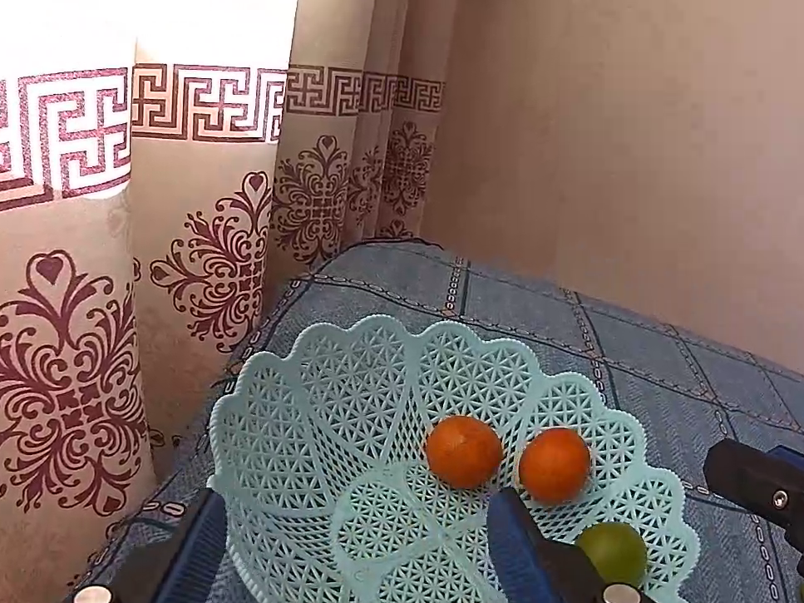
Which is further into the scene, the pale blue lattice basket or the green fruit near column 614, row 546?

The pale blue lattice basket.

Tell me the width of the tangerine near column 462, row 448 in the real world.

37 millimetres.

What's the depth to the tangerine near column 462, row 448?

236 millimetres.

